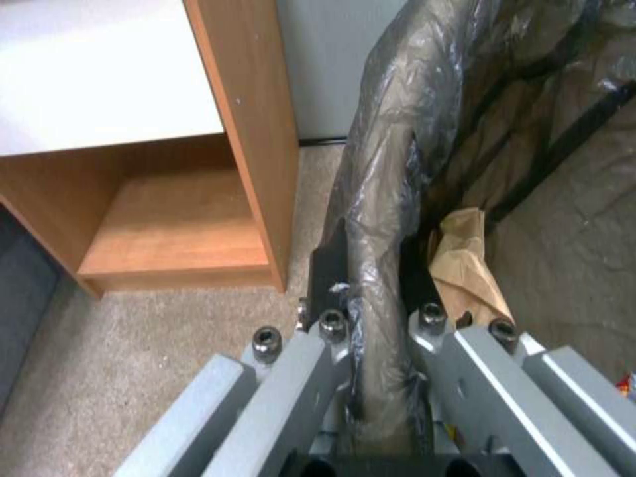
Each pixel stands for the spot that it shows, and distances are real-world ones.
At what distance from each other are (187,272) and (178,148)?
0.264 m

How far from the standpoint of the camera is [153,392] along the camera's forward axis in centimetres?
51.6

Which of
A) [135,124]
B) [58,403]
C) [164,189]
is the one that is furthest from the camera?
[164,189]

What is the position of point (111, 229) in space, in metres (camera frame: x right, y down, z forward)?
(-0.399, -0.014, 0.618)

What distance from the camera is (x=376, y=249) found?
10.7 centimetres

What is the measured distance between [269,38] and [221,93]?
0.802 ft

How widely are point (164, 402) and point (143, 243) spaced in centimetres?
22.0

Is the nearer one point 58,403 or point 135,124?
point 135,124

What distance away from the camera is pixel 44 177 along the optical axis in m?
0.513

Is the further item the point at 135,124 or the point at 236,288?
the point at 236,288

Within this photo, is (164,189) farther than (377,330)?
Yes

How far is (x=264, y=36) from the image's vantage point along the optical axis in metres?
0.509

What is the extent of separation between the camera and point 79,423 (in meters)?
0.507

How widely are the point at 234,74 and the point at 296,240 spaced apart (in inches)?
11.78

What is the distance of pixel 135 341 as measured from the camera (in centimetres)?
56.7

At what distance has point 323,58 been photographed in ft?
2.117

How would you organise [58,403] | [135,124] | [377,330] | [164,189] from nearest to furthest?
1. [377,330]
2. [135,124]
3. [58,403]
4. [164,189]

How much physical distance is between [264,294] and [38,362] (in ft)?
1.378

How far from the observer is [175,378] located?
52.3cm

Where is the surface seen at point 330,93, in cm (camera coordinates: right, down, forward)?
(2.8, -23.3, 68.8)

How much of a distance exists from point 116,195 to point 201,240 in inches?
9.40

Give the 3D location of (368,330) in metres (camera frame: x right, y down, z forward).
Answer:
(0.016, 0.021, 0.099)

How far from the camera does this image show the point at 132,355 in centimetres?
55.5
